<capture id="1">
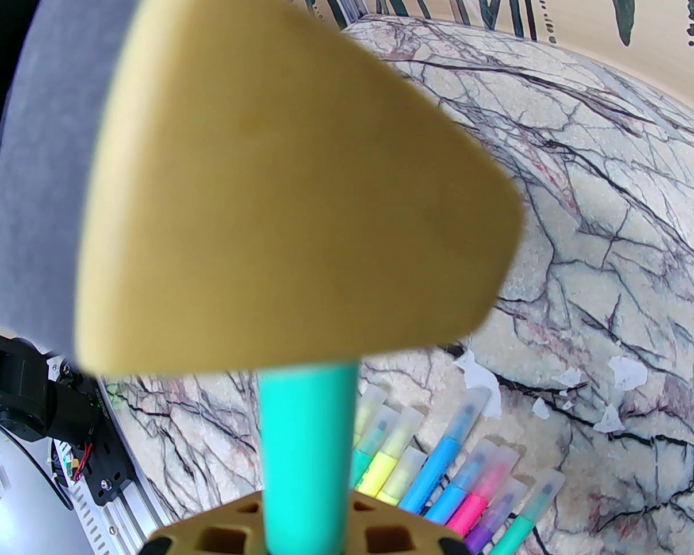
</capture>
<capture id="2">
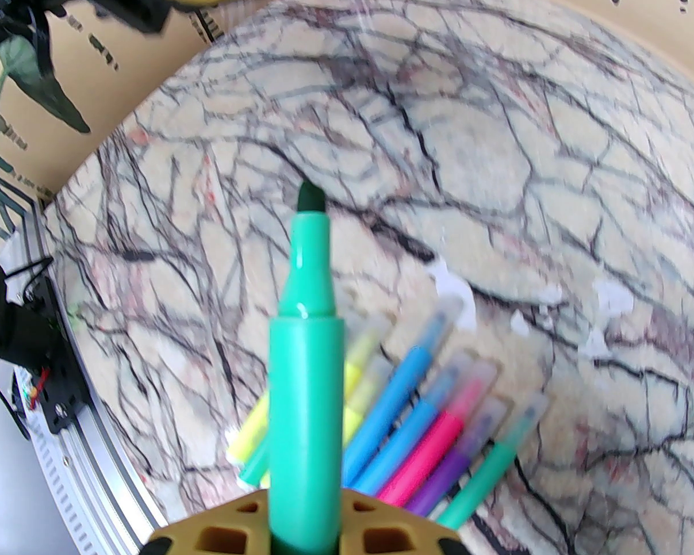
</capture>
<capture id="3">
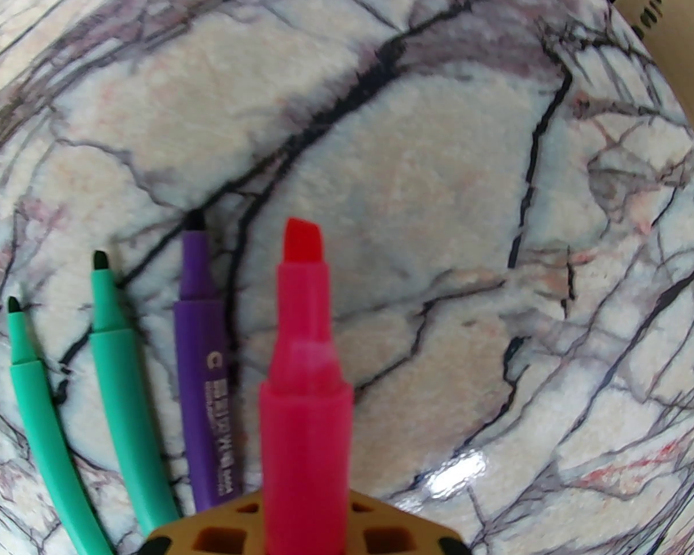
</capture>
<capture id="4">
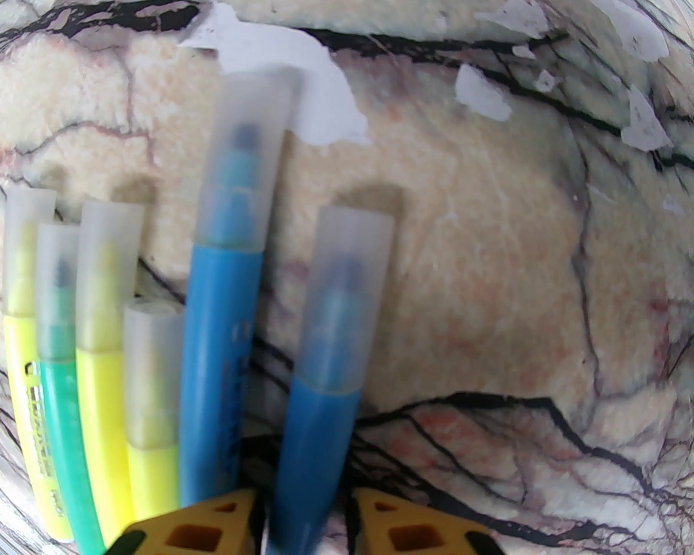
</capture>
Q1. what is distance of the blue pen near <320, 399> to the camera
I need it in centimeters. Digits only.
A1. 7.5

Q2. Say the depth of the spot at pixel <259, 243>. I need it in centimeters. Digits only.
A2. 7.6

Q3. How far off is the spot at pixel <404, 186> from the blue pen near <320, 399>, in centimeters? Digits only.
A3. 4.7

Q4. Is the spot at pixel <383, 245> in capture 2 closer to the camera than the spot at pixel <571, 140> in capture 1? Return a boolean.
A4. true

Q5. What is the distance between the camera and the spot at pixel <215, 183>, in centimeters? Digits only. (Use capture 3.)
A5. 11.2

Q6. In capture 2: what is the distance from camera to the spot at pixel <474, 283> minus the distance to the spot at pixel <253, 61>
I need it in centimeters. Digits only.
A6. -17.7

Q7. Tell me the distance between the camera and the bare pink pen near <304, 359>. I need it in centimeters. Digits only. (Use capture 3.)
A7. 5.2

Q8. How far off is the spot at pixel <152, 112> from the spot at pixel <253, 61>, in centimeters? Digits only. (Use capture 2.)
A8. 15.3

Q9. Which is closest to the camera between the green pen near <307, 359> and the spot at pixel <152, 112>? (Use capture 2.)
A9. green pen near <307, 359>

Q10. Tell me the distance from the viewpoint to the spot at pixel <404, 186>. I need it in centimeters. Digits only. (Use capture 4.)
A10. 8.1

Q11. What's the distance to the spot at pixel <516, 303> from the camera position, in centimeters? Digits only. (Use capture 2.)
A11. 22.6

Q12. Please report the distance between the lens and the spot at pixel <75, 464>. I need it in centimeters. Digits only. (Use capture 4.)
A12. 8.1

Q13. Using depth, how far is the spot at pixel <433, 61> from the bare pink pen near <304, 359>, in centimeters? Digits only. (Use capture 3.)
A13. 11.2

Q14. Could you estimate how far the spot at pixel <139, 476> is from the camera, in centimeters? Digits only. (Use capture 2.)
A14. 23.7

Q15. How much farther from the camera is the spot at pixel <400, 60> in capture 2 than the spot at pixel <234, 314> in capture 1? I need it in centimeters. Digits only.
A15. 32.0

